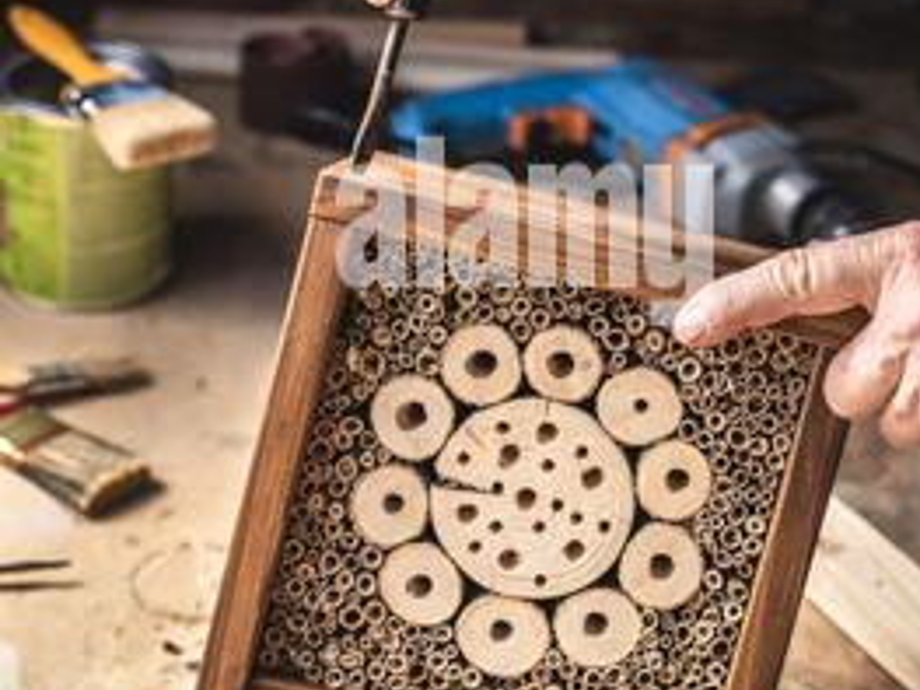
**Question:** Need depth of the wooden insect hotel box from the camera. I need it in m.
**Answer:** Roughly 1.1 metres.

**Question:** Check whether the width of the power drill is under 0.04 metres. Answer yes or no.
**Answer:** No.

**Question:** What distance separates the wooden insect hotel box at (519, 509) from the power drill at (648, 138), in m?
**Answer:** Roughly 0.5 metres.

